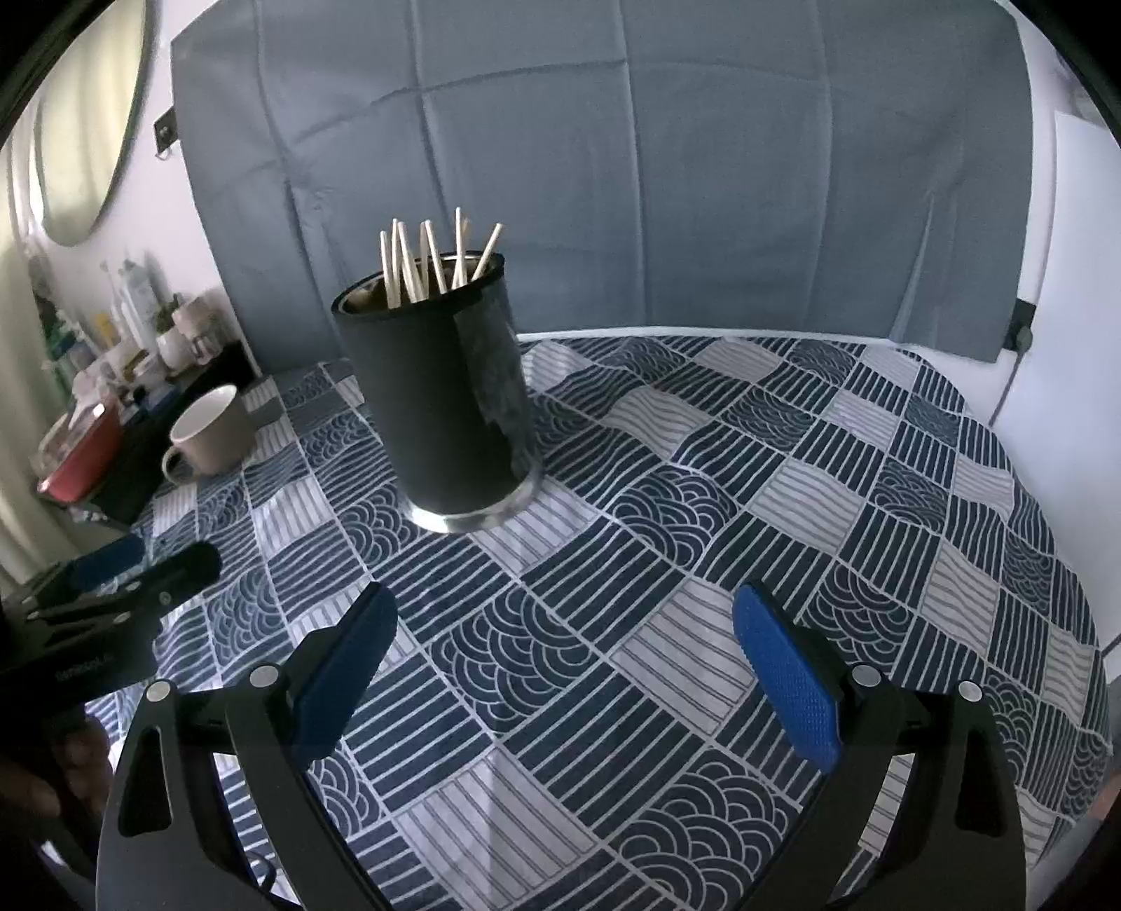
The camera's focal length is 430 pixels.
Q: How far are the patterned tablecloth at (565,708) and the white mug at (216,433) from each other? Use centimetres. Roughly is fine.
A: 43 centimetres.
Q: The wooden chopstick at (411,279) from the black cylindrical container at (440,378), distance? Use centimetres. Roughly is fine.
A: 9 centimetres.
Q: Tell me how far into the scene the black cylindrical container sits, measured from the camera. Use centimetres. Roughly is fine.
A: 23 centimetres.
